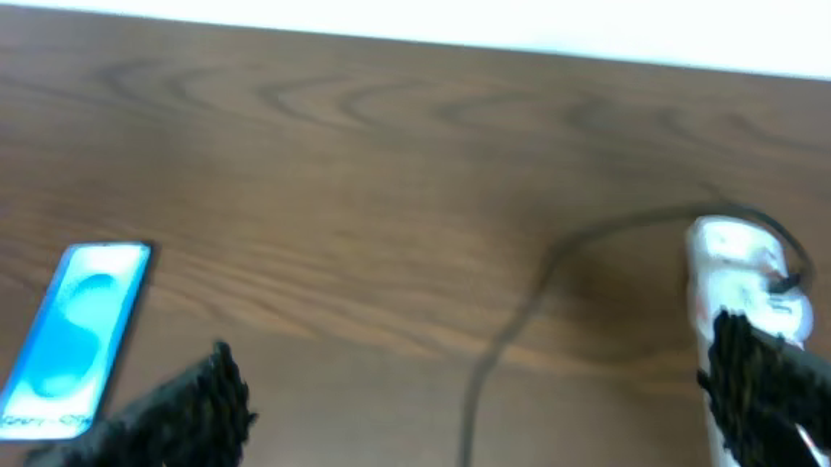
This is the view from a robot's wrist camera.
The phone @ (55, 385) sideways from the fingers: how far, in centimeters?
Just about 30.9 centimeters left.
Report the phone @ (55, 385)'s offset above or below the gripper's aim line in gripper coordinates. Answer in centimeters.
Move 20.0 centimeters down.
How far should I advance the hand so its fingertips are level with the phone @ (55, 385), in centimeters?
Around 19.3 centimeters to go.
